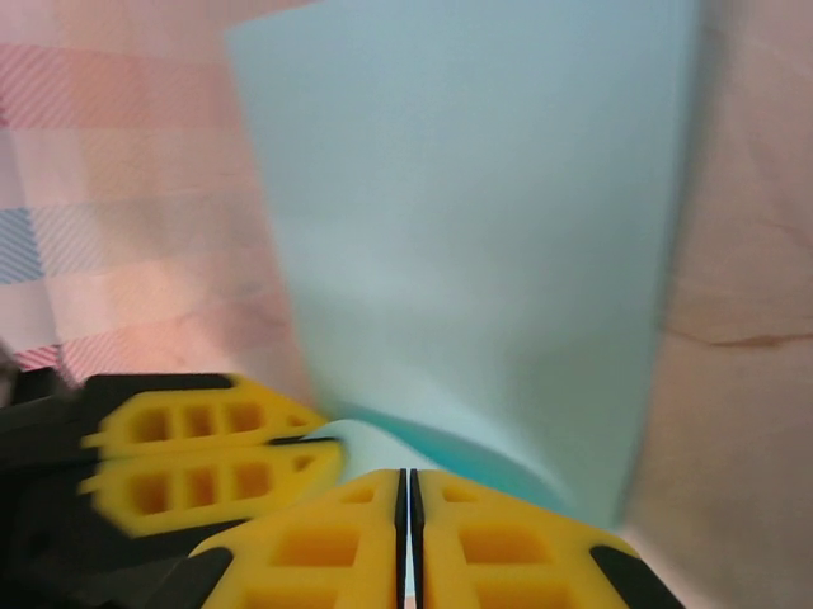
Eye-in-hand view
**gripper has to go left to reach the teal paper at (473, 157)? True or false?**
False

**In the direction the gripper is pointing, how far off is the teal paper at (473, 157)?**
Looks like 2.9 cm.

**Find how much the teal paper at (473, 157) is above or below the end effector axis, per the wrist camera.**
Nudge it 5.6 cm up.

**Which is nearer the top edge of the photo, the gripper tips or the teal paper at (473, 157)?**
The teal paper at (473, 157) is nearer the top of the photo than the gripper tips.

